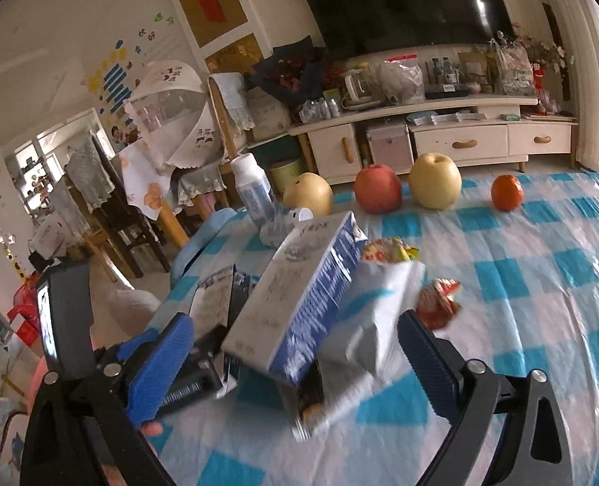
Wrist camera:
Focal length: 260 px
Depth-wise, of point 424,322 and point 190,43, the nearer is point 424,322.
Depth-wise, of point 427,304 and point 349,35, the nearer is point 427,304.
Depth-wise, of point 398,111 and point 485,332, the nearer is point 485,332.
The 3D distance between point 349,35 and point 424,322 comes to 154.8 centimetres.
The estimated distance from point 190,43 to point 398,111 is 149.4 centimetres.
